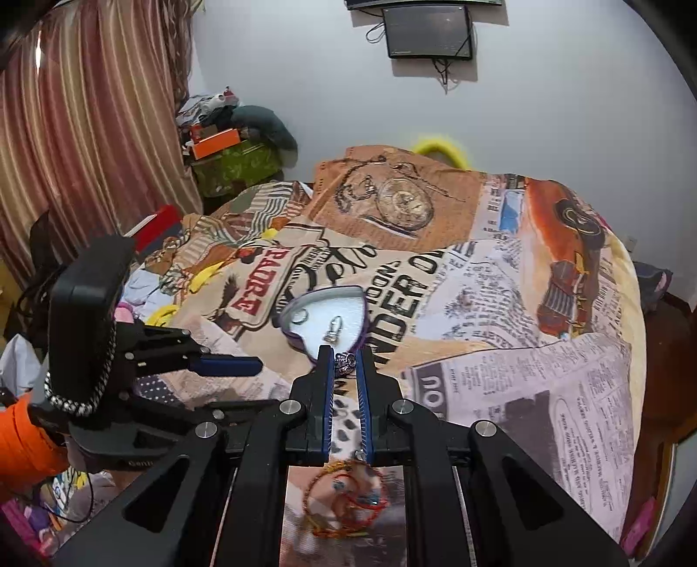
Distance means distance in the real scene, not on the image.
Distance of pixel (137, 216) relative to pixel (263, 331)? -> roughly 1673 millimetres
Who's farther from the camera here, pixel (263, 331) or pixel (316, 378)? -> pixel (263, 331)
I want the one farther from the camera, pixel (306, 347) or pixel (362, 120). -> pixel (362, 120)
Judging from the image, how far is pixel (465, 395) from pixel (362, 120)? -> roughly 1465 millimetres
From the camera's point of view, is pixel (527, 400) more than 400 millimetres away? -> no
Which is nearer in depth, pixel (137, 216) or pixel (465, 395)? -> pixel (465, 395)
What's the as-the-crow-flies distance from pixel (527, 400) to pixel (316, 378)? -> roughly 216 millimetres
